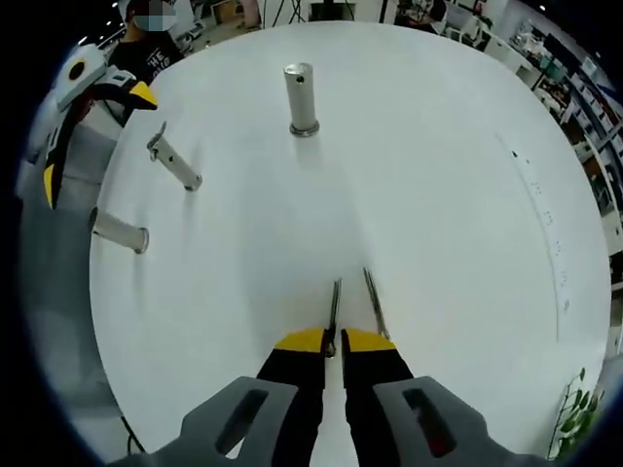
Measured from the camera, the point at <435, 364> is 0.11 m away.
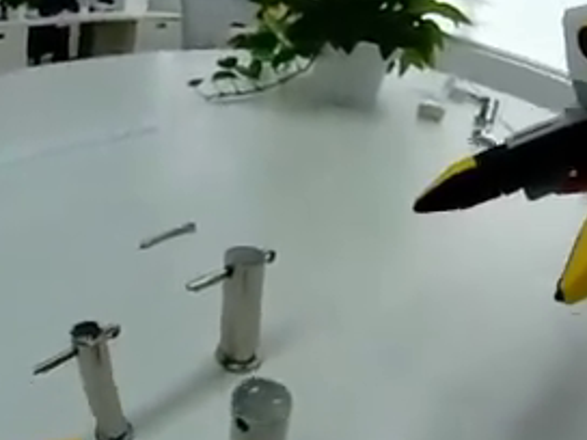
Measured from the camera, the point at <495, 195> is 0.26 m away.
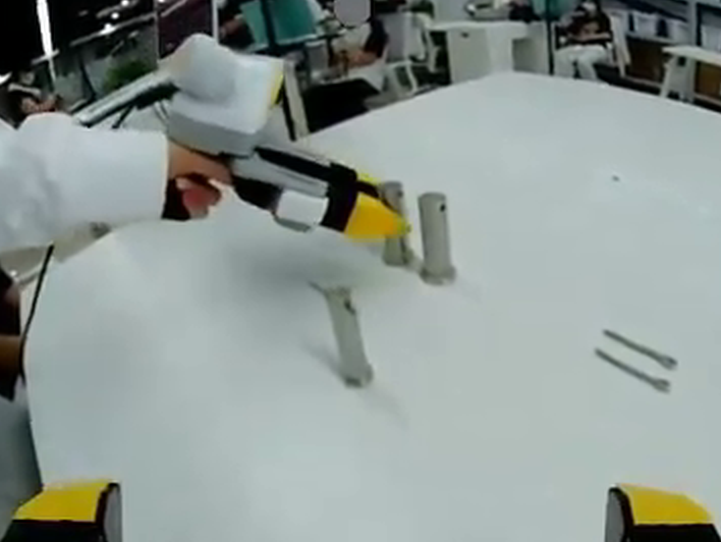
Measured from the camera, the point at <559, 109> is 0.68 m away.
